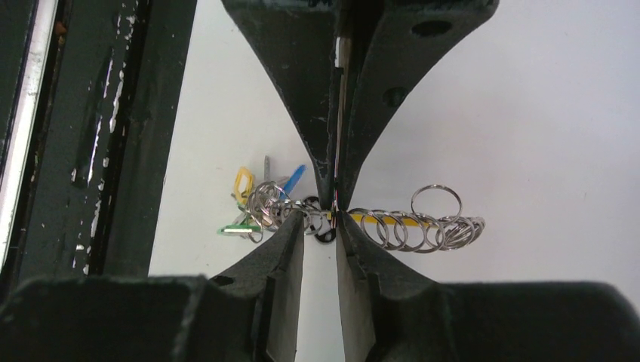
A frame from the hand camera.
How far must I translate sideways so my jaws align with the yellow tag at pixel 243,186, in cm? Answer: left by 6.5 cm
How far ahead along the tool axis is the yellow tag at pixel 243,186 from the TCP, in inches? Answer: around 3.5 in
